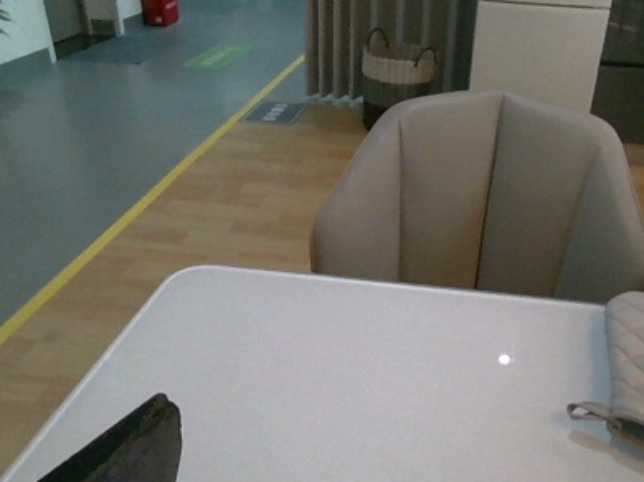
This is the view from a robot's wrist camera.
Query: Between the point at [250, 443] and the point at [251, 288], which is further from where the shot was taken?
Result: The point at [251, 288].
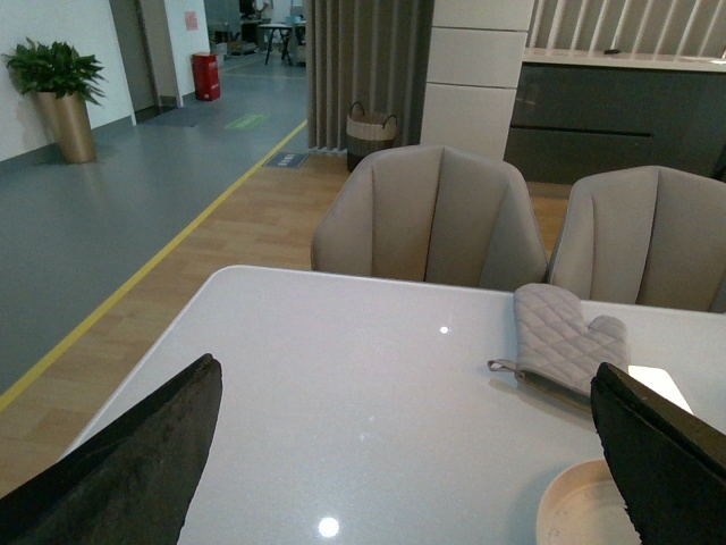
Query: Between the point at [321, 315] and the point at [412, 212], which is further from where the shot was taken?
Result: The point at [412, 212].
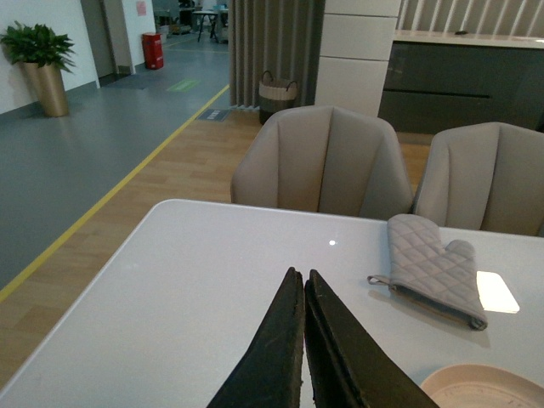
Query: Between the point at [408, 187] and the point at [232, 383], which is further from where the shot was taken?
Result: The point at [408, 187].
